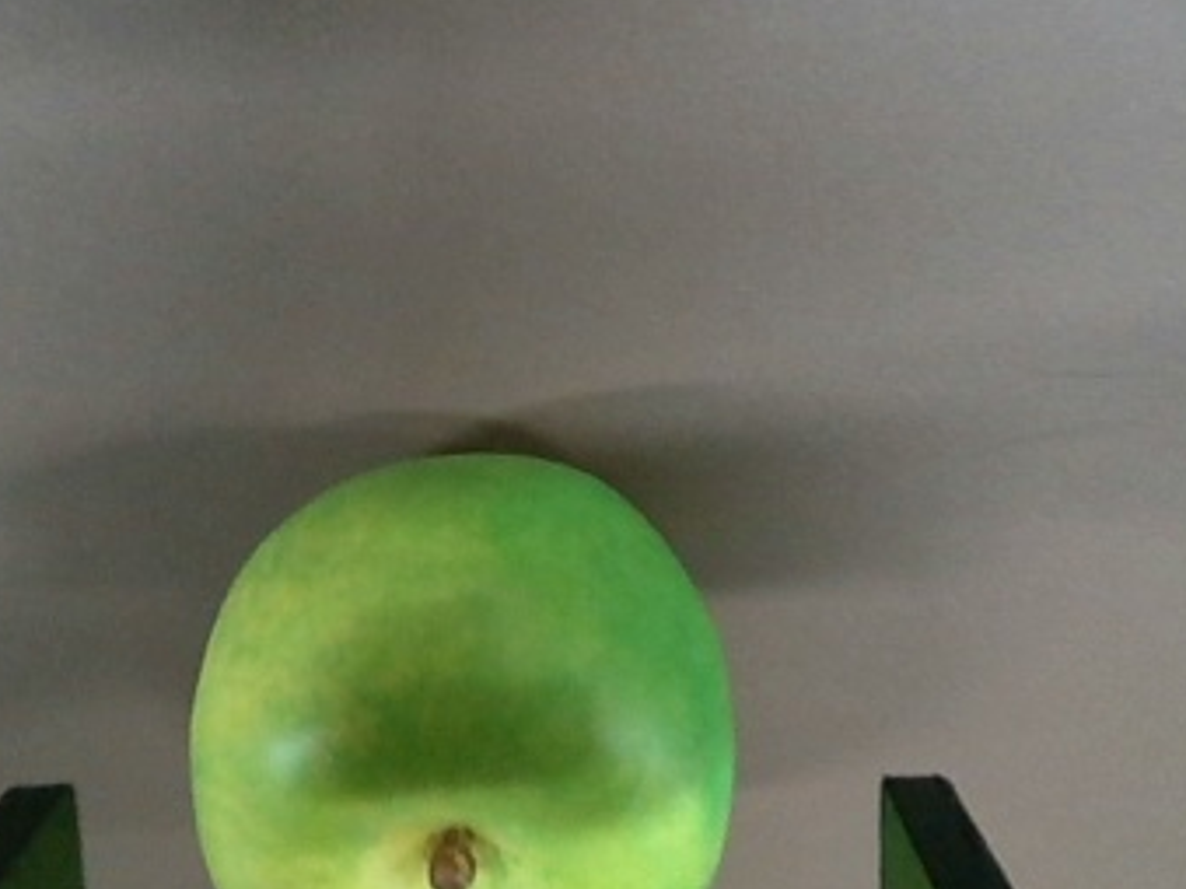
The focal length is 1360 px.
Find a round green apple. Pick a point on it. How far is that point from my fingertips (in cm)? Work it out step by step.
Where the fingertips would meet: at (482, 806), depth ≈ 16.4 cm
Round green apple: at (467, 719), depth ≈ 17.4 cm
Ahead = object depth - fingertip depth = 17.4 - 16.4 = 1.0 cm
Right of the fingertips ≈ -0.3 cm
Down from the fingertips ≈ -0.8 cm
Distance = sqrt(ahead^2 + right^2 + down^2) = sqrt(1.0^2 + (-0.3)^2 + (-0.8)^2) = 1.3 cm
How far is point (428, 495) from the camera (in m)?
0.197
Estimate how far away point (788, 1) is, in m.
0.202
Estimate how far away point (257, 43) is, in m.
0.207
